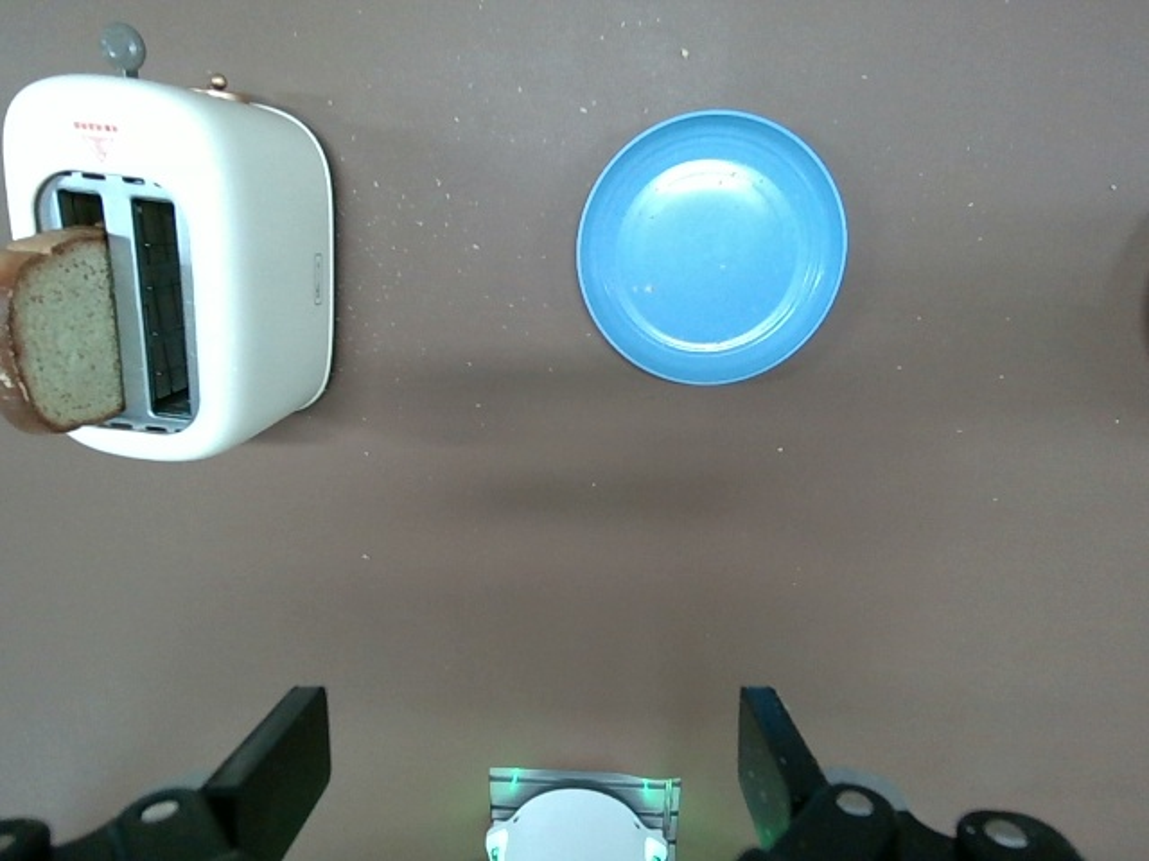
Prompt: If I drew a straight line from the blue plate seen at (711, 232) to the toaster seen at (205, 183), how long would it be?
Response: 339 mm

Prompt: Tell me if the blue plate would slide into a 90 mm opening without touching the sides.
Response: no

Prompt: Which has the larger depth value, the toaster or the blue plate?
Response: the blue plate

